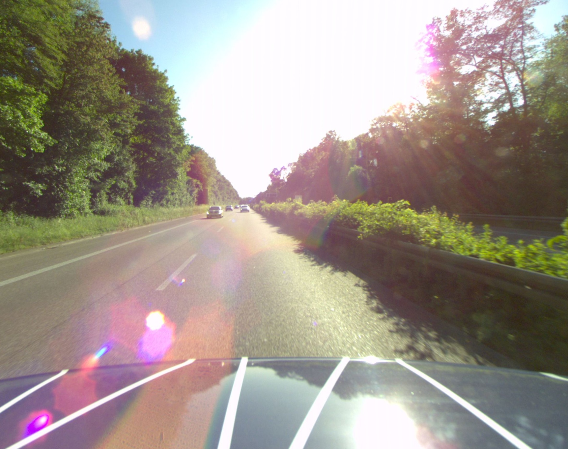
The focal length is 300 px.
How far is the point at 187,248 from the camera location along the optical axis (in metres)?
11.3

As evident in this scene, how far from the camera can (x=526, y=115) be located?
32.3 meters

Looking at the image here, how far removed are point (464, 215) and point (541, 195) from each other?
480 centimetres

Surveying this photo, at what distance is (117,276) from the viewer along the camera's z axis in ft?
23.0

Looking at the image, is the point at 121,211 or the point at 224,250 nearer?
the point at 224,250

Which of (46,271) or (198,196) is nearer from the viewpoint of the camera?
(46,271)

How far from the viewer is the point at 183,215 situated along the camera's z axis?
38127 millimetres

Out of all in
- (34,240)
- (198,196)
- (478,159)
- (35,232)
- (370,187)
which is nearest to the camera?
(34,240)

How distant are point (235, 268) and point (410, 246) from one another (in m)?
4.10

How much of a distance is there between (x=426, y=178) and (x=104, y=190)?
3180cm

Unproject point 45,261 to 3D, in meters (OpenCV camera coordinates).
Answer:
(-7.77, 1.21, 8.87)

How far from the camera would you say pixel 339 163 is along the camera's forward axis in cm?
7039

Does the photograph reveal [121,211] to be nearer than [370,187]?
Yes

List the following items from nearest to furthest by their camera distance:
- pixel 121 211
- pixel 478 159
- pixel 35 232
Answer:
1. pixel 35 232
2. pixel 121 211
3. pixel 478 159

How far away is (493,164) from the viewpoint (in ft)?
87.1

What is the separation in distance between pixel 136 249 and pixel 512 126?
31.7 meters

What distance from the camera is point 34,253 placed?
1052cm

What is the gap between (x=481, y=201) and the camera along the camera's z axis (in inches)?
1052

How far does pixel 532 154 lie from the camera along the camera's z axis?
1134 inches

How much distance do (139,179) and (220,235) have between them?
68.1ft

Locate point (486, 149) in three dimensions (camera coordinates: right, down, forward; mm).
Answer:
(16330, -6216, 26813)

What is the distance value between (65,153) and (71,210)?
3549mm

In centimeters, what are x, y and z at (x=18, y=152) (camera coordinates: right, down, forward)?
(-1259, -336, 1247)
